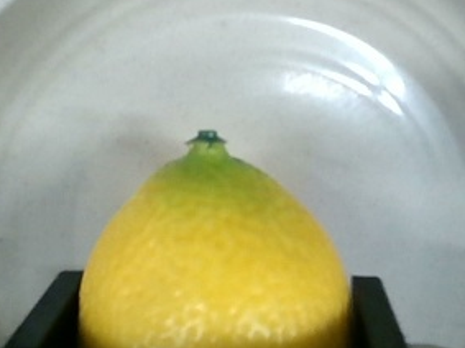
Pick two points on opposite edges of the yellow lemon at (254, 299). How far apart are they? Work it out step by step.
Physical size: about 5.7 cm
Edge pixels: (79, 299), (350, 299)
Size in pixels = 350 - 79 = 271 px
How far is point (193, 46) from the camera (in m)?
0.17
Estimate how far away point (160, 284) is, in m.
0.12
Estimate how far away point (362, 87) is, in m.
0.19
